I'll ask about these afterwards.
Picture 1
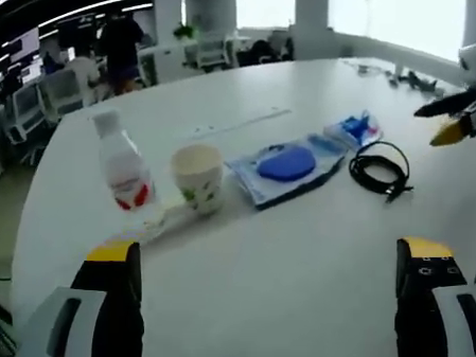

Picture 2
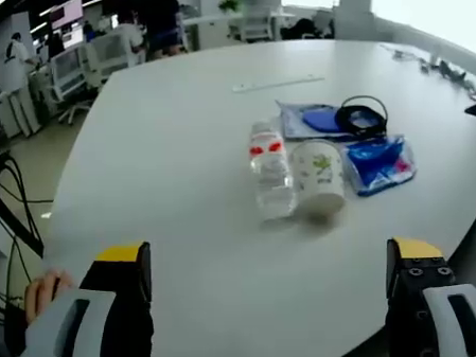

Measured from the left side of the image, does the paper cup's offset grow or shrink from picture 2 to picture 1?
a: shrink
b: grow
a: shrink
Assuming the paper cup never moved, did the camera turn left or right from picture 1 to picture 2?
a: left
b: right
a: left
